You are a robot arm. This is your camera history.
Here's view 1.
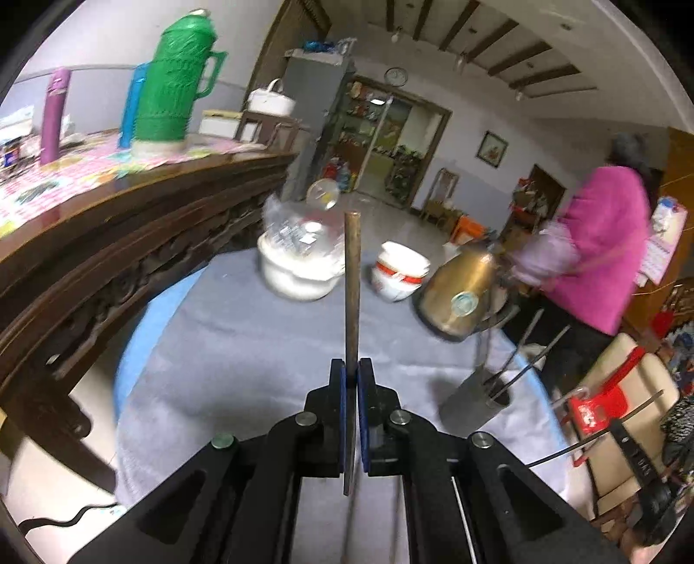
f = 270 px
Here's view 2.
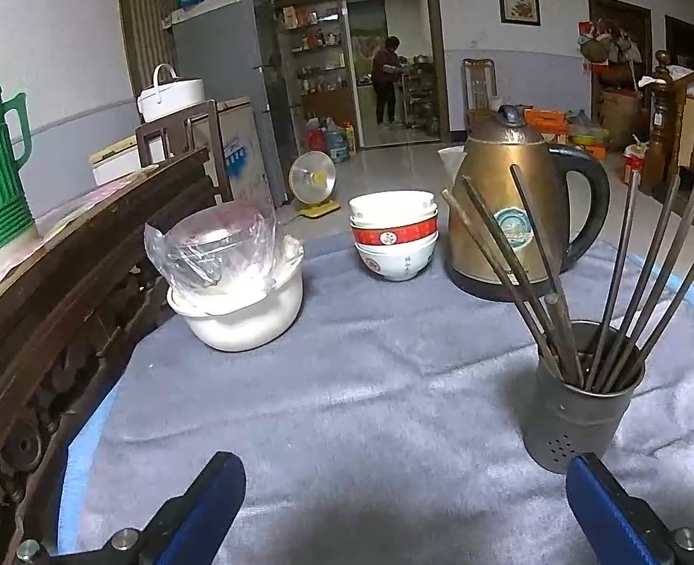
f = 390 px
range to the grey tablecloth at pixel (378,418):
1.1 feet
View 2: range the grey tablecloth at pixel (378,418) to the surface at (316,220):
7.7 feet
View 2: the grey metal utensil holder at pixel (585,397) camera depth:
0.7 feet
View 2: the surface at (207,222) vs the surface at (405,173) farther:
The surface at (405,173)
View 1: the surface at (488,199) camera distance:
13.5 feet
